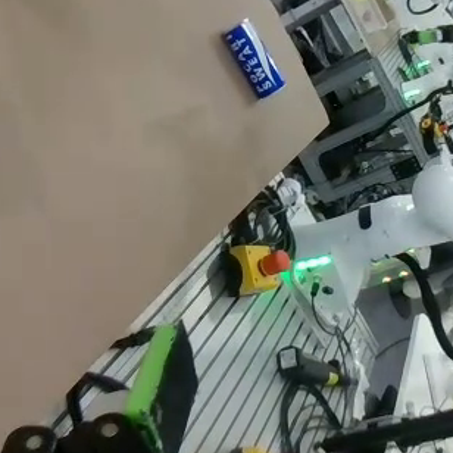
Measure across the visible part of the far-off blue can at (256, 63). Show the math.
Actual span: about 13.1 cm
Edge pixels: (234, 27), (274, 93)
Apparent span = sqrt((274 - 234)^2 + (93 - 27)^2) = 77 px
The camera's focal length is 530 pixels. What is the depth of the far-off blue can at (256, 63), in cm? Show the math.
Depth = focal length * actual span / apparent span = 530 * 13.1 / 77 = 90.2 cm
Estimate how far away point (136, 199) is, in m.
0.56
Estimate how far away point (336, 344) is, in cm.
108.8
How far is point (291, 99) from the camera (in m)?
1.02
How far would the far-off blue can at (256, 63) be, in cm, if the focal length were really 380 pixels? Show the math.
Depth = focal length * actual span / apparent span = 380 * 13.1 / 77 = 64.6 cm
